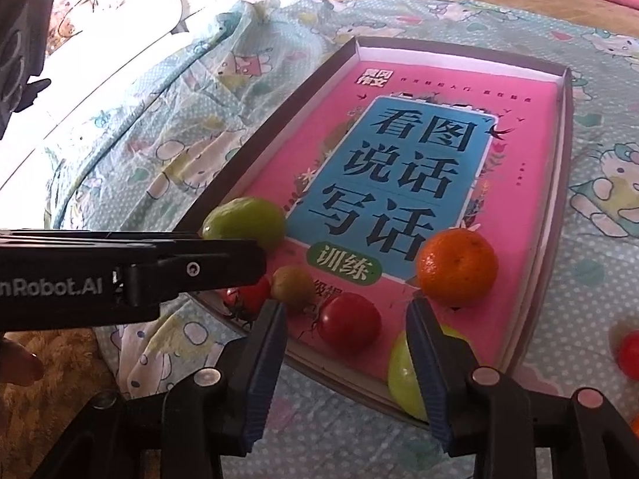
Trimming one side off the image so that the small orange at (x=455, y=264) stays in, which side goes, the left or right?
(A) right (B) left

(B) left

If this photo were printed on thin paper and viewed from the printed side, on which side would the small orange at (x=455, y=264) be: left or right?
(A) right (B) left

(A) right

